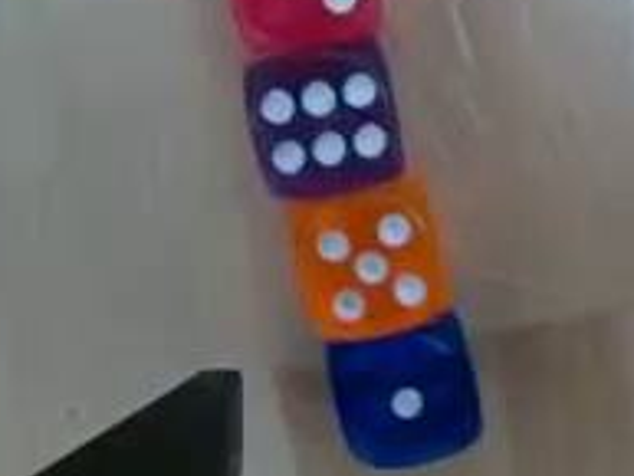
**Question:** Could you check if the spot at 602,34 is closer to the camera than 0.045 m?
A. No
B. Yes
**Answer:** A

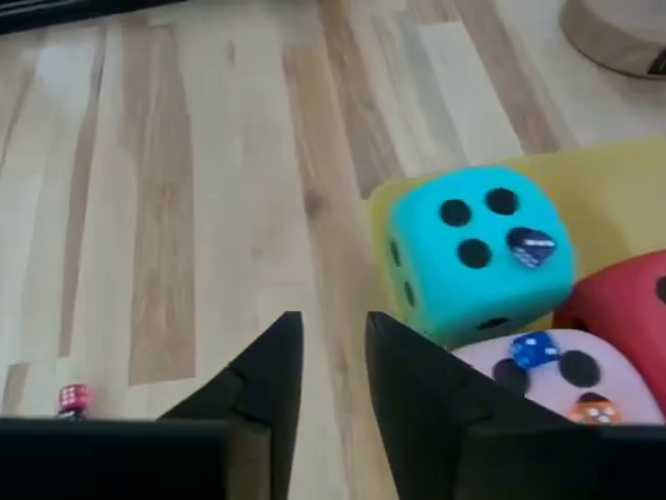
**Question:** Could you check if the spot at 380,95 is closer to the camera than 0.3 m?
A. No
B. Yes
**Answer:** A

